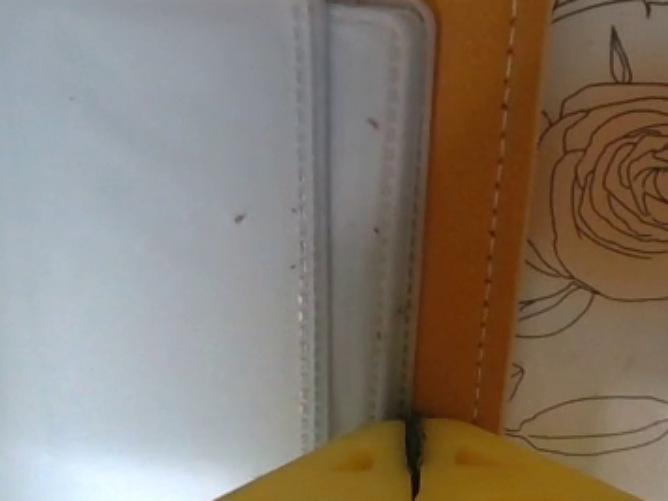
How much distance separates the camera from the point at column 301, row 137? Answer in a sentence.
The depth of the point at column 301, row 137 is 3.0 inches.
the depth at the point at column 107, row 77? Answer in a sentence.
The point at column 107, row 77 appears at a camera distance of 3.1 inches.
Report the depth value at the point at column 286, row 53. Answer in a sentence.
The point at column 286, row 53 lies at roughly 2.8 inches from the camera.
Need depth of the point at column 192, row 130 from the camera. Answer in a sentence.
The camera is separated from the point at column 192, row 130 by 3.1 inches.
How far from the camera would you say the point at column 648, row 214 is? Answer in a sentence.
From where the picture was taken, the point at column 648, row 214 is about 3.1 inches away.
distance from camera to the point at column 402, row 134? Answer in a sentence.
The point at column 402, row 134 has a depth from the camera of 2.9 inches.
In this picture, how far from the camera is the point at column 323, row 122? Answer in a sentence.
In camera coordinates, the point at column 323, row 122 has a depth of 3.0 inches.
